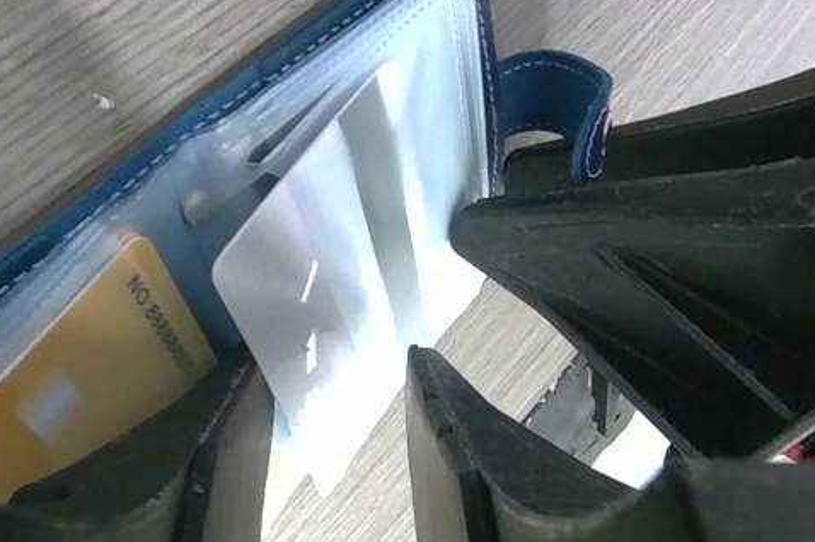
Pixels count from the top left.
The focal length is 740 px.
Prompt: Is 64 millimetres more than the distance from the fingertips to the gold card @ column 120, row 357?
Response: Yes.

